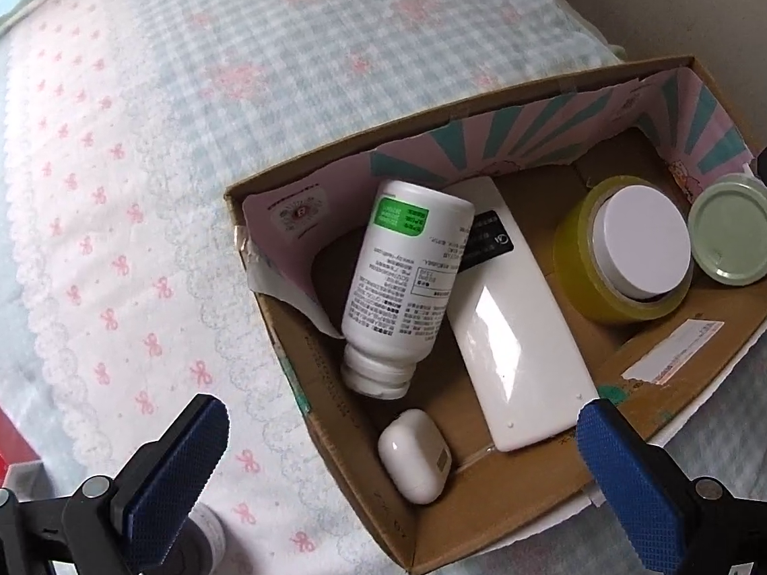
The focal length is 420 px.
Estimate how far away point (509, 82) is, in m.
0.315
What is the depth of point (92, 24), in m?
0.294
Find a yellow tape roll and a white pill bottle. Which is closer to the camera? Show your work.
Yellow tape roll: at (586, 275), depth: about 23.5 cm
White pill bottle: at (405, 281), depth: about 19.5 cm
Compare the depths: 19.5 < 23.5
Closer to the camera: white pill bottle
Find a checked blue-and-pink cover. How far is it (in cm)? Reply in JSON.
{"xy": [203, 106], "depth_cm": 28.4}
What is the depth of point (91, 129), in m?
0.269
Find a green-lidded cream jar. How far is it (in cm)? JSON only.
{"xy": [735, 234], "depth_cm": 21.1}
